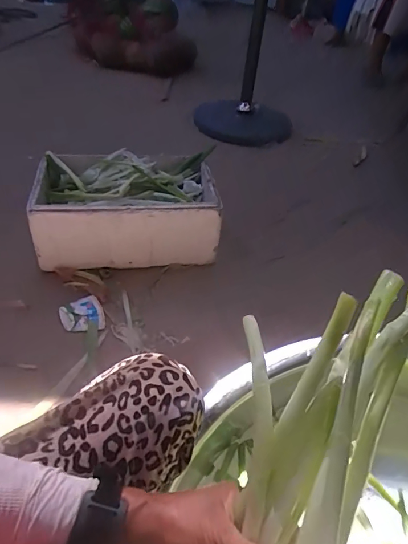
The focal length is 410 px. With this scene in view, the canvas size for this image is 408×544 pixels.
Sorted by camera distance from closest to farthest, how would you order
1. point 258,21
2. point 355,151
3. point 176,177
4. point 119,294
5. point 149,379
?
point 149,379
point 119,294
point 176,177
point 355,151
point 258,21

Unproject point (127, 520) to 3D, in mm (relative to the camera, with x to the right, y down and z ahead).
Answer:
(-60, 195, 321)

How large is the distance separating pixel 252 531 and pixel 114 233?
32.49 inches

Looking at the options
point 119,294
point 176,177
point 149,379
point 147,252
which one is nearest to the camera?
point 149,379

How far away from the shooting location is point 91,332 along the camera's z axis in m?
0.94

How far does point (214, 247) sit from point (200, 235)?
0.225 feet

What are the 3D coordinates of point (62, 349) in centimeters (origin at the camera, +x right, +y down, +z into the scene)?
(-30.7, 16.9, 89.2)

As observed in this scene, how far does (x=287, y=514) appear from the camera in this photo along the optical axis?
33.4 cm

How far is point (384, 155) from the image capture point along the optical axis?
201.2 centimetres

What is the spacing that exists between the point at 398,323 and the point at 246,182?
5.229 feet

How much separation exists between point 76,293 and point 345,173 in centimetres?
137.6

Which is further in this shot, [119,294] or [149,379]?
[119,294]

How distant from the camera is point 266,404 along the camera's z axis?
0.34m

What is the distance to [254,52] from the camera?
2590 mm

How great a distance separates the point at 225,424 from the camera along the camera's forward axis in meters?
0.63

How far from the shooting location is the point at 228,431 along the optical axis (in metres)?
0.62

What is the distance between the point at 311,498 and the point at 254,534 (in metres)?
0.06

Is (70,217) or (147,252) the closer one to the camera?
(70,217)

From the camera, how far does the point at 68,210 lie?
3.261 ft

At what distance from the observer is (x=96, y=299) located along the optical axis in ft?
3.32

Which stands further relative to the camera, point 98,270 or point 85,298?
point 98,270

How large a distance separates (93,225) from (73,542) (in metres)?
0.79

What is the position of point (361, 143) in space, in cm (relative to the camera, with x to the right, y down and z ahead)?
(79.7, -64.7, 207.0)
